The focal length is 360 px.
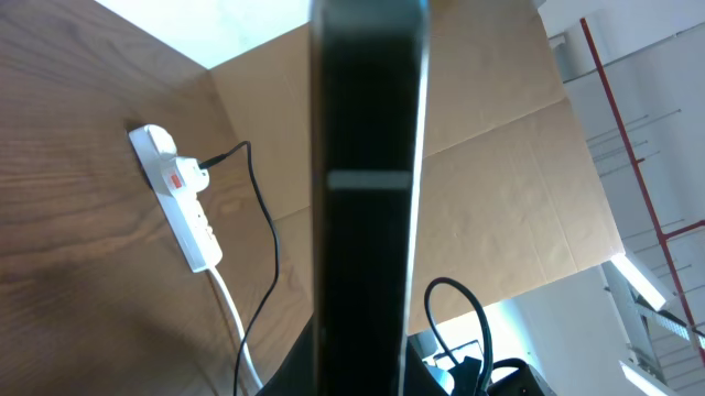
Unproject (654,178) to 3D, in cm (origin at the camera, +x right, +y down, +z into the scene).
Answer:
(233.8, -15.3, 276.4)

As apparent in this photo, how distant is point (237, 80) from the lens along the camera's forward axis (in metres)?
0.890

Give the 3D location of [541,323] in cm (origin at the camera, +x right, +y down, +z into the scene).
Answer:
(177.7, 120.2, 339.6)

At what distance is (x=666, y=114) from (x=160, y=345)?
3.581 meters

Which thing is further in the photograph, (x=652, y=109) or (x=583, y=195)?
(x=652, y=109)

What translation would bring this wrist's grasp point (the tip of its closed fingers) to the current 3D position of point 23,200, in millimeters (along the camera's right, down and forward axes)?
(-270, -32, 194)

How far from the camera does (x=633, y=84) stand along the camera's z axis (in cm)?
271.3

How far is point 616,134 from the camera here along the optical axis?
276.7 centimetres

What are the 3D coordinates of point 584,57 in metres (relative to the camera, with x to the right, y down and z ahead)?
(1.763, -1.085, 2.729)

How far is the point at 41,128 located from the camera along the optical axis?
1.095 ft

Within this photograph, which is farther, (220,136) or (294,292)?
(294,292)

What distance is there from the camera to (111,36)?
1.702ft

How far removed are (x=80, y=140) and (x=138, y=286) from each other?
0.549 ft

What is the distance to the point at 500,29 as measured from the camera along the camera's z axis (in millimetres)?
829

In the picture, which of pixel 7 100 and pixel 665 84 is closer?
pixel 7 100

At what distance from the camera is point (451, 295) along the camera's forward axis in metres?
0.918

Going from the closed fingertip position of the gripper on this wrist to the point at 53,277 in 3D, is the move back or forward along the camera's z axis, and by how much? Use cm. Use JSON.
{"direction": "forward", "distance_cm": 19.2}

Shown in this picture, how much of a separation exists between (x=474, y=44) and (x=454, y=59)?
0.056 m

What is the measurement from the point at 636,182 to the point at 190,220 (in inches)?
131.95

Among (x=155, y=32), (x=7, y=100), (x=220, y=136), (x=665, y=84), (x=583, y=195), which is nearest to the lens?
(x=7, y=100)

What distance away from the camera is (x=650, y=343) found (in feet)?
9.801

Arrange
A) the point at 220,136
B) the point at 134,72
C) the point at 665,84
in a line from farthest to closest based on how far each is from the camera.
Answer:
the point at 665,84 > the point at 220,136 > the point at 134,72

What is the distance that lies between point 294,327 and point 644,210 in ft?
10.371

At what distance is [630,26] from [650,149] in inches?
36.57

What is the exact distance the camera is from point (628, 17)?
2.573m

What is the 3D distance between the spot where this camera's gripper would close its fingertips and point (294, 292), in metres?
0.798

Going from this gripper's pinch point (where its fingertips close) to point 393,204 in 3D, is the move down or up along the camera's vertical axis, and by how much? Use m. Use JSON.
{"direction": "up", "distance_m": 0.033}
